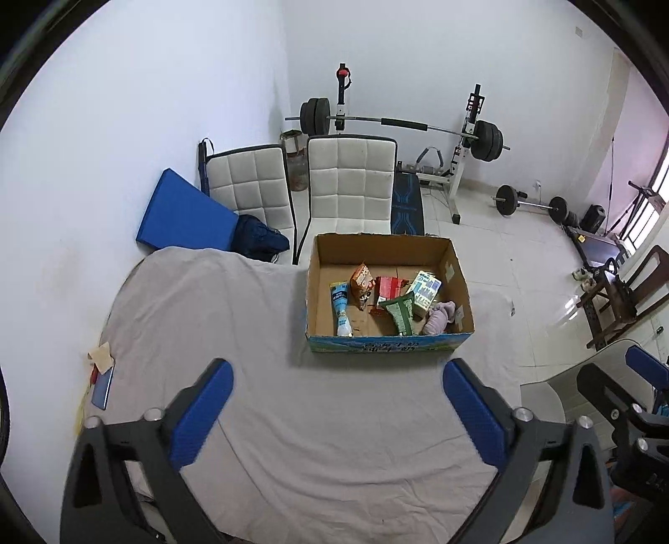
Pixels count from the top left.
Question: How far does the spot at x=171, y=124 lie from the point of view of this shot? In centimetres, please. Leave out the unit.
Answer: 71.4

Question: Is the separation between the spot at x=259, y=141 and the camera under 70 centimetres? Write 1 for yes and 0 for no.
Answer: 0

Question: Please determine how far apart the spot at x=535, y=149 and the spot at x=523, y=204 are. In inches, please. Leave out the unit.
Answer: 24.9

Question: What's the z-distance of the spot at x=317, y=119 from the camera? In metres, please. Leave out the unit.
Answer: 1.597

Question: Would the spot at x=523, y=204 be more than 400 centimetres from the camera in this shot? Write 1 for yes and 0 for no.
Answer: 0

